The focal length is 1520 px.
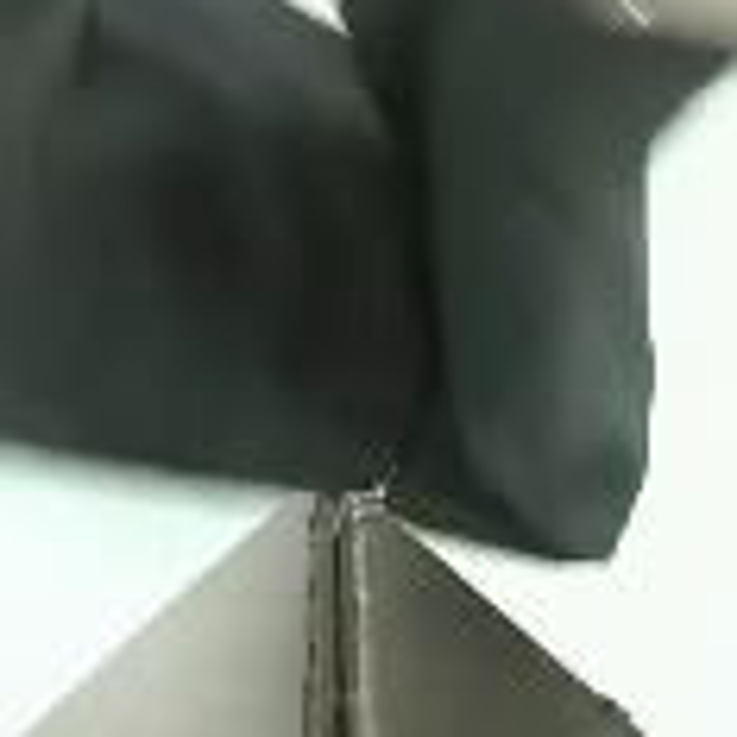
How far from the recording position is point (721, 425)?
61.2 cm

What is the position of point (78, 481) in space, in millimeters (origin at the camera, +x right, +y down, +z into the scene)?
(-83, 32, 434)

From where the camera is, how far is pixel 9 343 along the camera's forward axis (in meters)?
0.417

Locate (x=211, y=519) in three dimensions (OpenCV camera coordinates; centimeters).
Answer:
(-4.8, 4.6, 46.0)

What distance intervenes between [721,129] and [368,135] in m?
0.226

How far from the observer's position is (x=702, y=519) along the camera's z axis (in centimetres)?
59.8

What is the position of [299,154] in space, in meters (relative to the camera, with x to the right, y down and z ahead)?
(-0.021, -0.065, 0.460)

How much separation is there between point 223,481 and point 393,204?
3.99 inches

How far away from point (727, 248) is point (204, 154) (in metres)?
0.271

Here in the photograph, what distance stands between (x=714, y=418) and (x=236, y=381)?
9.37 inches

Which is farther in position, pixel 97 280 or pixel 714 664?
pixel 714 664

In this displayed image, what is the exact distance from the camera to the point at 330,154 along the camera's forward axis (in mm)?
465

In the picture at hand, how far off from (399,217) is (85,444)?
0.399 feet

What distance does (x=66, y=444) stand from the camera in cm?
42.9

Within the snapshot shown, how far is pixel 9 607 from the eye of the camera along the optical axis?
417 mm

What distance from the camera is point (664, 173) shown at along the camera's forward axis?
2.002 feet

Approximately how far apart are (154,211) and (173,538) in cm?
9.7

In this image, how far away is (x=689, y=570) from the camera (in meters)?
0.589

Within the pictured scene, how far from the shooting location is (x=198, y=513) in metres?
0.457
